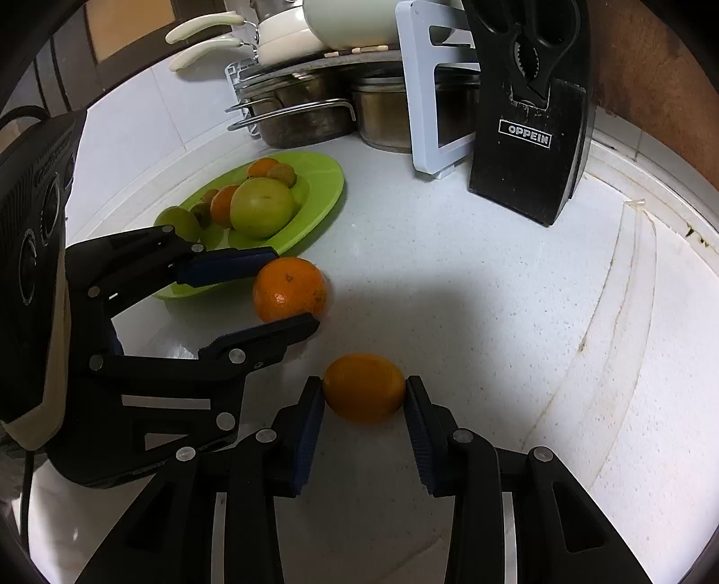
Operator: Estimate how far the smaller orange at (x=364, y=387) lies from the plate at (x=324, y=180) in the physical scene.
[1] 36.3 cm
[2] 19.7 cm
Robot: 2
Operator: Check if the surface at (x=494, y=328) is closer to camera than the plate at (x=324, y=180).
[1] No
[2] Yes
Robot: 2
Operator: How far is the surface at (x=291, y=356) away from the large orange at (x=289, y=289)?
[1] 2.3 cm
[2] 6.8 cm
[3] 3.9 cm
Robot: 3
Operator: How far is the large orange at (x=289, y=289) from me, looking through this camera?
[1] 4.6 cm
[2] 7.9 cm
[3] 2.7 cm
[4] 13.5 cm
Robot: 4
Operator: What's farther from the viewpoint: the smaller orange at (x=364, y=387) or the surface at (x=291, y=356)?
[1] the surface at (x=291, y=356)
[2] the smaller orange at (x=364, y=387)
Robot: 1
